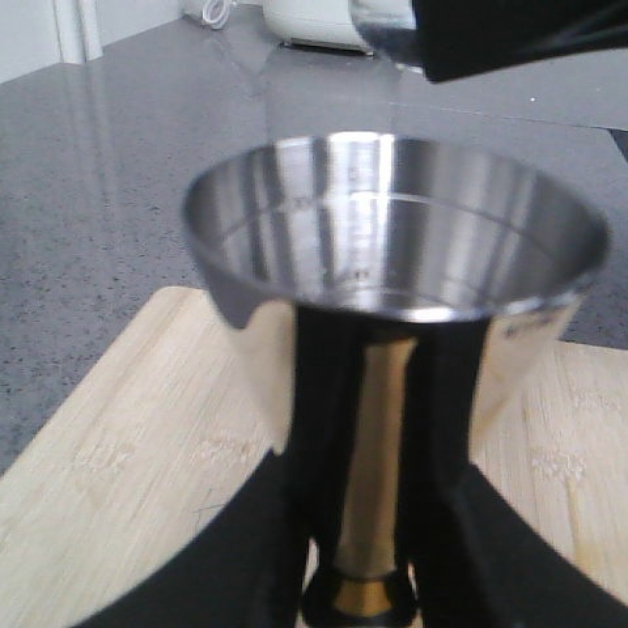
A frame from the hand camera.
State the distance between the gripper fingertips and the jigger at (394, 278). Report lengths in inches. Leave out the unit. 1.6
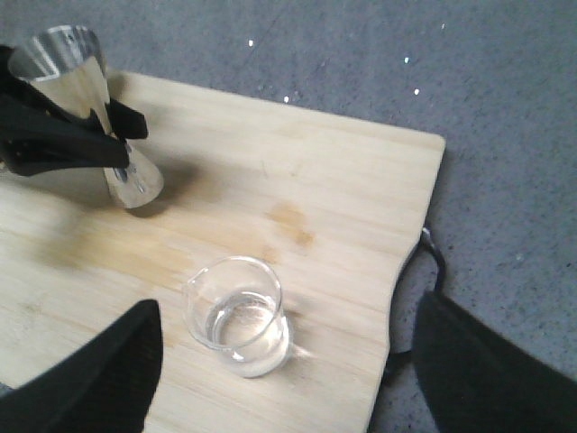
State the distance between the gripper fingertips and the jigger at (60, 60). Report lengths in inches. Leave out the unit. 8.4
